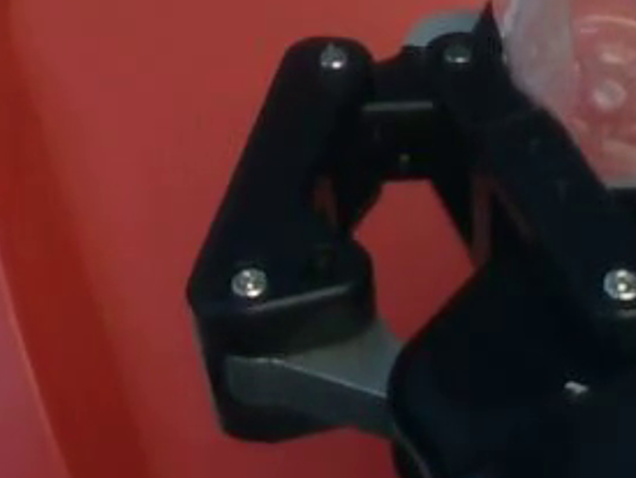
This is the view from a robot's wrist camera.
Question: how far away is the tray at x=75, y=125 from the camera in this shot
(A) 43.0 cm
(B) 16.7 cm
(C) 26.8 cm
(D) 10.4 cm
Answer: (A) 43.0 cm

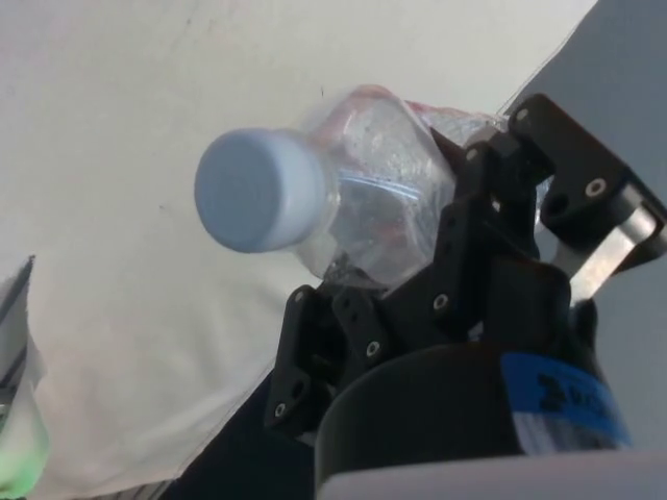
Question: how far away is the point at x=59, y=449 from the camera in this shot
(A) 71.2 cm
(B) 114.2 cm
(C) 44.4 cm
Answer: (A) 71.2 cm

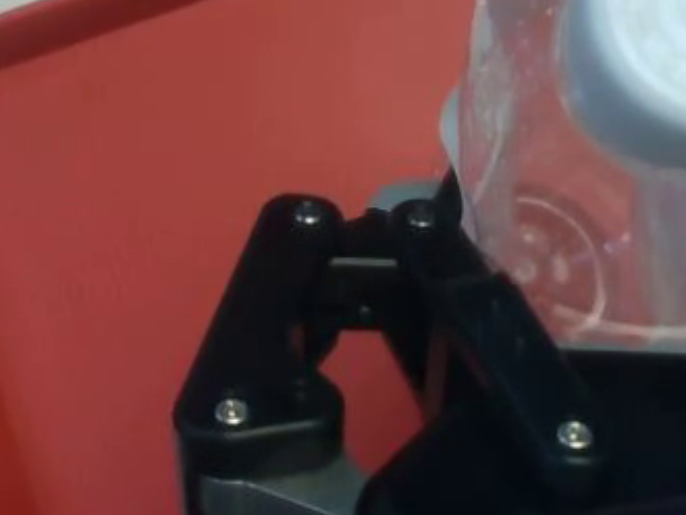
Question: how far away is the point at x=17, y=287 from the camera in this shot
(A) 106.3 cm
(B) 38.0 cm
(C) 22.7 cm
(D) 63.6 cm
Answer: (B) 38.0 cm

